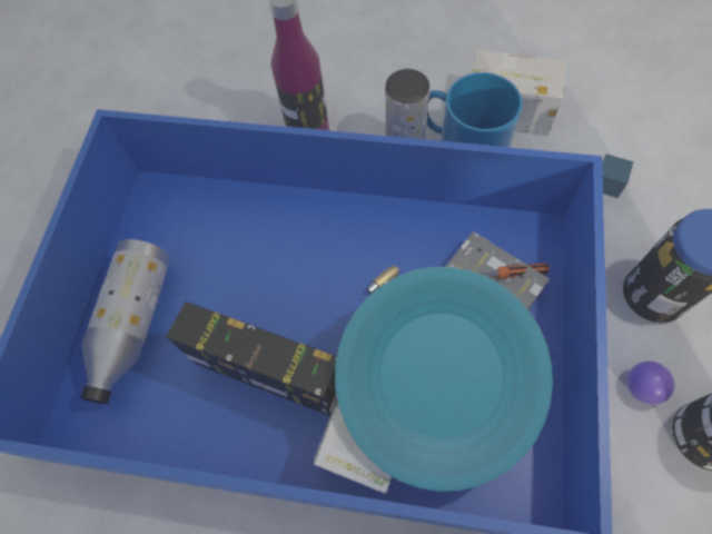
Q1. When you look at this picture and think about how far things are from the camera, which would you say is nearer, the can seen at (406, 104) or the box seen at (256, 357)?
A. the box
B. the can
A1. A.

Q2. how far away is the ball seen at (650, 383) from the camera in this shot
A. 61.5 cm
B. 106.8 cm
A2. A.

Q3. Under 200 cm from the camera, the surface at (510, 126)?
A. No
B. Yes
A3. B.

